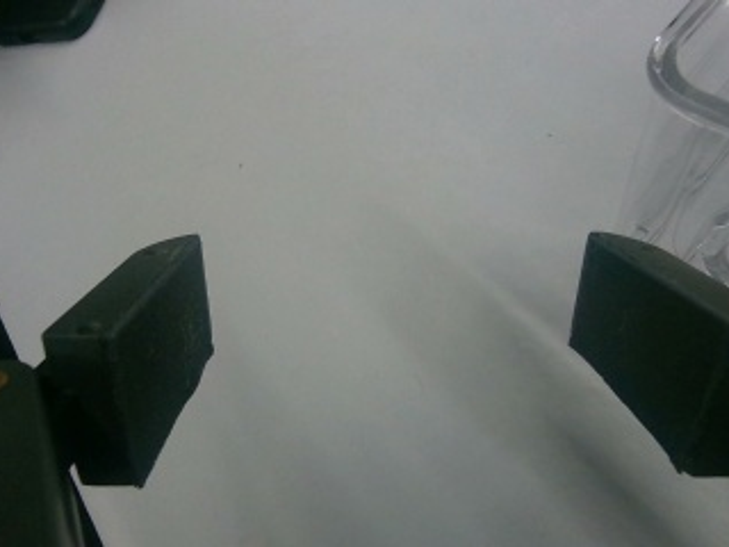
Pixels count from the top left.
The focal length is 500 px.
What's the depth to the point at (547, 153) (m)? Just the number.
0.154
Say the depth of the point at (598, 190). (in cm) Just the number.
14.5
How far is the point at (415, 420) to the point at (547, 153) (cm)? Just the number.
9.0
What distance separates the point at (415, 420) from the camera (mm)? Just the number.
135
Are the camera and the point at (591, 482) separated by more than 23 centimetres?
No.
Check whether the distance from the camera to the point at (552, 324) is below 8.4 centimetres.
No.
